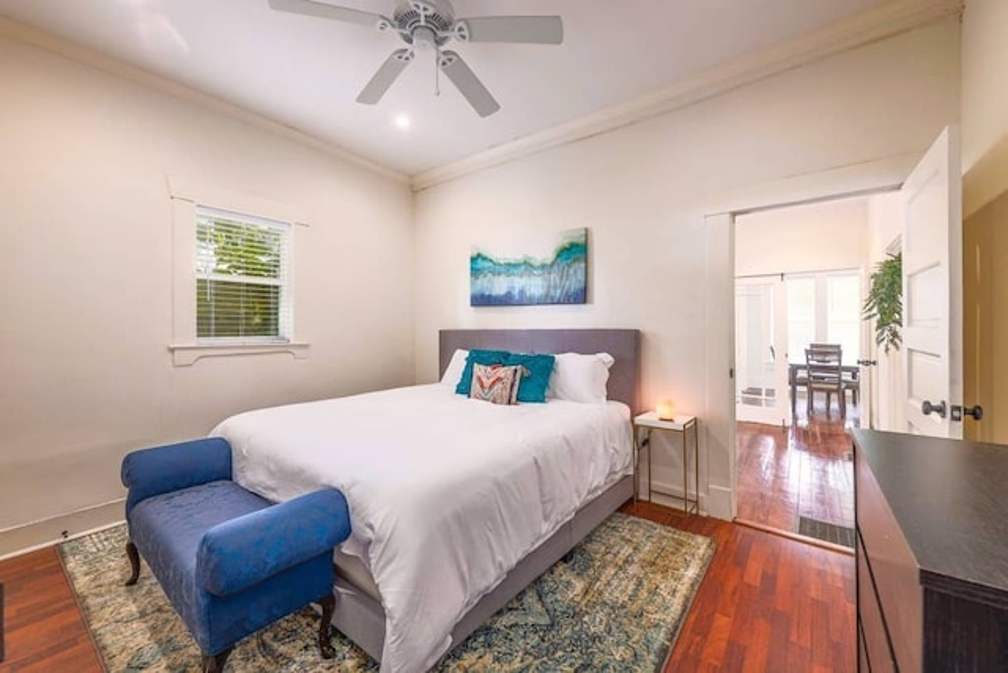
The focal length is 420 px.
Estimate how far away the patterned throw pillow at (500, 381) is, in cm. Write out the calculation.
Opposite edges: (470, 382), (520, 382)
True size: about 34.9 cm
Size in pixels = 520 - 470 = 50 px
Depth = focal length * true size / size in pixels = 420 * 34.9 / 50 = 293.2 cm
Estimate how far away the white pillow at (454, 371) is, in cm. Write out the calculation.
Opposite edges: (464, 349), (447, 386)
True size: about 35.6 cm
Size in pixels = sqrt((464 - 447)^2 + (386 - 349)^2) = 41 px
Depth = focal length * true size / size in pixels = 420 * 35.6 / 41 = 364.7 cm
